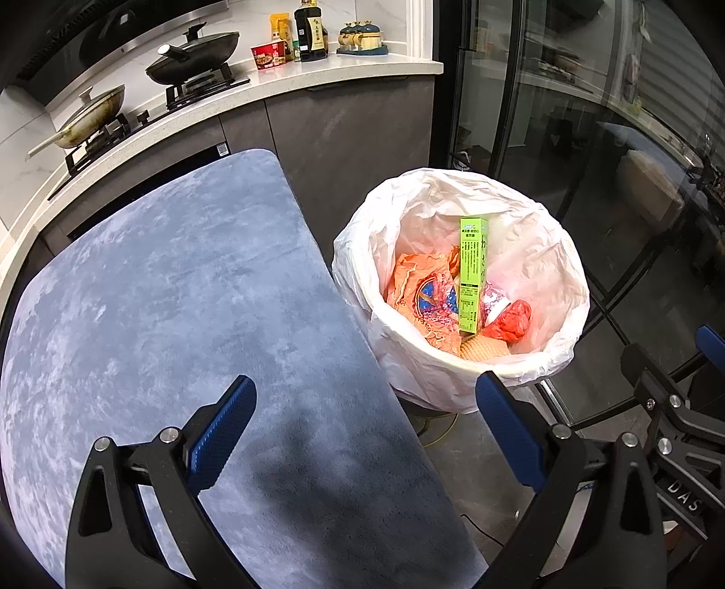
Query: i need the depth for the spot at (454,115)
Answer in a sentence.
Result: The depth of the spot at (454,115) is 78.8 centimetres.
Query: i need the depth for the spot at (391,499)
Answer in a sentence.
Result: The depth of the spot at (391,499) is 13.2 centimetres.
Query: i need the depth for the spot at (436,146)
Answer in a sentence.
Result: The depth of the spot at (436,146) is 87.3 centimetres.
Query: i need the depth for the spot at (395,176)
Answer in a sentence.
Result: The depth of the spot at (395,176) is 90.0 centimetres.
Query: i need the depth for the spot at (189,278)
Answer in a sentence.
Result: The depth of the spot at (189,278) is 22.9 centimetres.
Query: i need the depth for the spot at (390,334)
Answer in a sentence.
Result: The depth of the spot at (390,334) is 20.8 centimetres.
